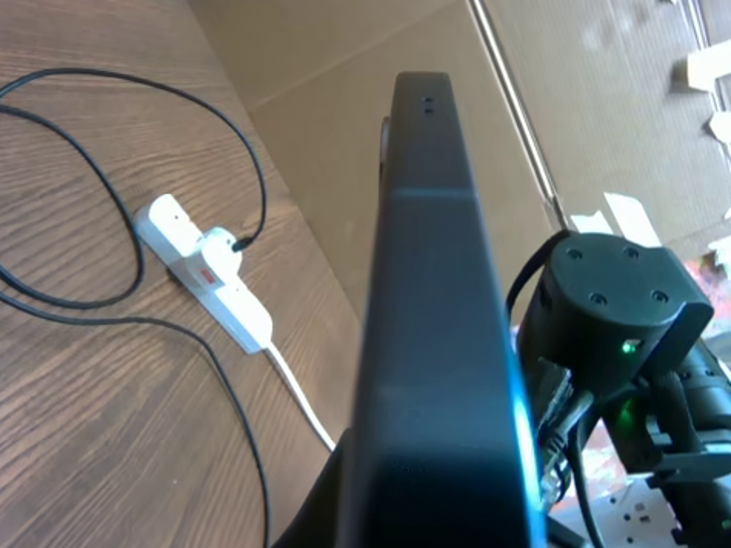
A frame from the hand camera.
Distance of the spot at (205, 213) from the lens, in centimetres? 64.2cm
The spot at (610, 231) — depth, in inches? 36.2in
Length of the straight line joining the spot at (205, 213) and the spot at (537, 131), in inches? 23.0in
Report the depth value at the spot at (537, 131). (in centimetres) 87.3cm
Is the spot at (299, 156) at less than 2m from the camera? yep
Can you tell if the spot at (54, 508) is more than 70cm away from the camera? nope
